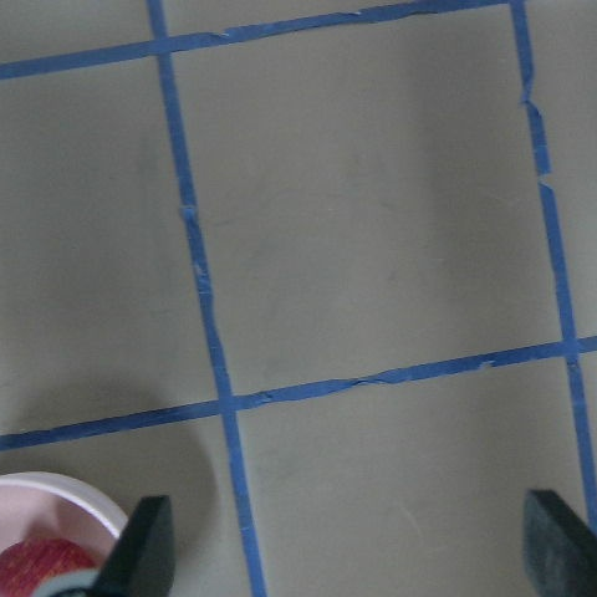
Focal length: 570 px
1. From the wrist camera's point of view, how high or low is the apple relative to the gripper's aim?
down by 11.5cm
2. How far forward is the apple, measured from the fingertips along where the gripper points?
about 17.1cm
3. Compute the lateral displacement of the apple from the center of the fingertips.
left by 17.4cm
